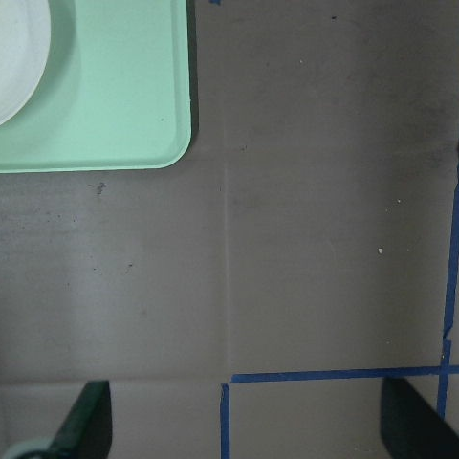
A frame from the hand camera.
Q: in the gripper's own frame, how should the end effector translate to align with the tray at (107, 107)?
=> Left 11.1 cm / up 14.6 cm.
Q: in the gripper's own frame, how should the end effector translate to align with the plate at (18, 28)?
=> Left 18.8 cm / up 21.6 cm.
How much does the wrist need to advance for the fingertips to be even with the plate at (18, 28)?
=> 26.3 cm.
